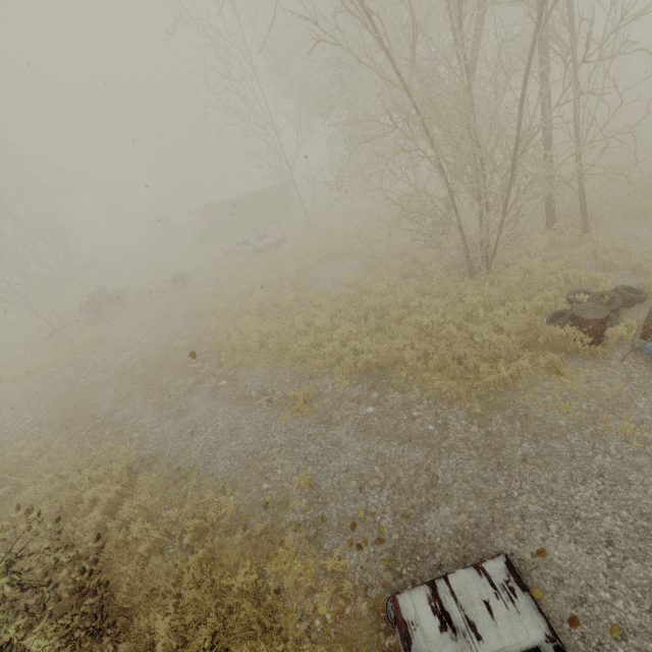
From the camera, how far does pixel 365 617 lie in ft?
15.0

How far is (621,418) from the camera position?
5.57 metres

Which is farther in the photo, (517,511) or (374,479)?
(374,479)

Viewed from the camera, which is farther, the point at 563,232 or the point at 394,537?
the point at 563,232

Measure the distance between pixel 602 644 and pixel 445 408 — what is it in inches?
152

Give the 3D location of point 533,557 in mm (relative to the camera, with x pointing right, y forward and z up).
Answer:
(2817, 4430, -3149)

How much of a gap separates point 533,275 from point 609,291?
1865 mm

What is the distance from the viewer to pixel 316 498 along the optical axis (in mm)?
6227

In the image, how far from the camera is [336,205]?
22938mm

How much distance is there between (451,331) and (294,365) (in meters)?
4.56

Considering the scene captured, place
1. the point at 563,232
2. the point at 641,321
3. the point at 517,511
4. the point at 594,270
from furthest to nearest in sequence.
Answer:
the point at 563,232 > the point at 594,270 > the point at 641,321 > the point at 517,511

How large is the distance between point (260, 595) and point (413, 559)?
8.17 feet

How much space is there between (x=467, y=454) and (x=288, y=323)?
7.12m

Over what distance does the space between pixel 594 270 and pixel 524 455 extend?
19.1ft

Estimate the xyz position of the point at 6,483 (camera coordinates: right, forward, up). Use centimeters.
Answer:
(-865, 883, -426)

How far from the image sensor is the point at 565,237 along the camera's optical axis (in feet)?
33.9

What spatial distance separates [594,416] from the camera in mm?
5746

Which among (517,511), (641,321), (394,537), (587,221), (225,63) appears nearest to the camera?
(517,511)

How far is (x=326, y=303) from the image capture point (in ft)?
38.2

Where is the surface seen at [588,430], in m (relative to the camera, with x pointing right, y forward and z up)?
(4.49, 5.58, -1.79)

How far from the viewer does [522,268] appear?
33.9 ft

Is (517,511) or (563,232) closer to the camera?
(517,511)
